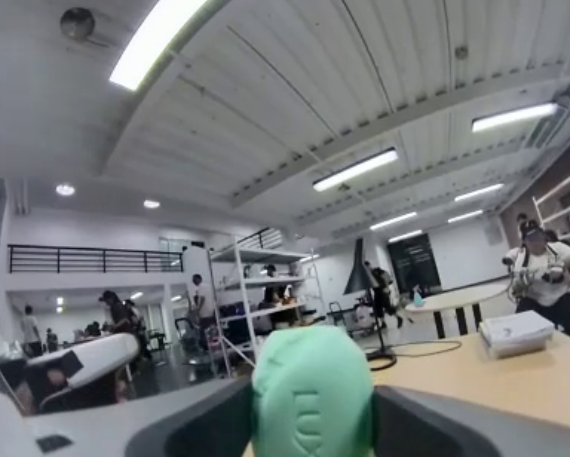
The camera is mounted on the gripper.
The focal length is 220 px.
Quick one: depth of pixel (259, 82) in cm?
Answer: Around 196 centimeters.
Depth estimate for pixel (465, 235), please. In cm, please.
Answer: Around 488 centimeters.
Tell me if pixel (477, 359) is beyond 19 centimeters from the camera.
Answer: Yes.
Which is closer: pixel (398, 230), pixel (493, 386)?
Answer: Pixel (493, 386).
What's the distance to pixel (147, 129) from the camera position in cm?
Answer: Around 216 centimeters.
What's the distance from my viewpoint to pixel (463, 110) in cm?
Answer: Around 237 centimeters.
how far is it pixel (465, 235) to pixel (147, 129)
In cm, please.
Answer: Around 681 centimeters.
